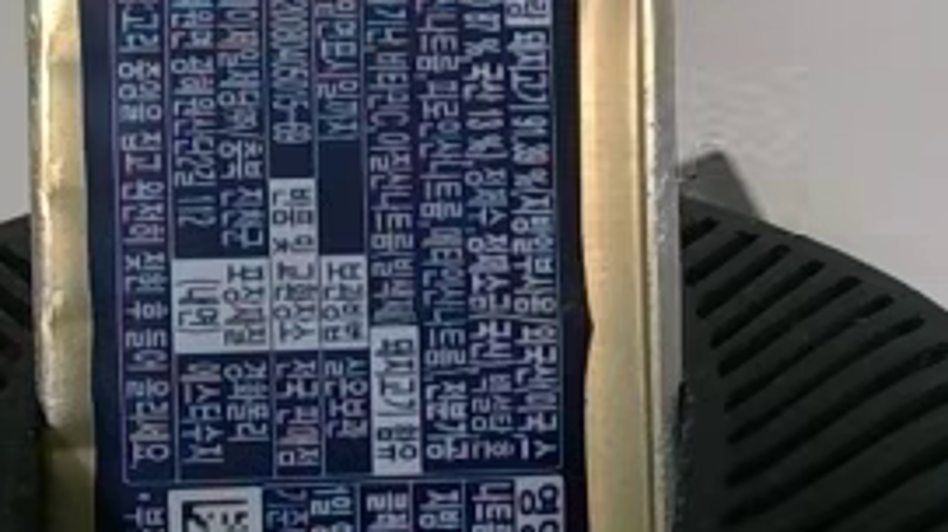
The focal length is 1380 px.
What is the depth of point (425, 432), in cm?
9.4
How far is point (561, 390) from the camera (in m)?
0.095
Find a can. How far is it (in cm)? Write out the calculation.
Pixel: (351, 78)
Opposite edges: (39, 358), (675, 340)
Span in pixels = sqrt((675 - 39)**2 + (358 - 340)**2) = 636 px
True span ~ 4.4 cm
Distance from the camera = focal length * true span / span in pixels = 1380 * 4.4 / 636 = 9.5 cm
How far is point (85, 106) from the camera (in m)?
0.093
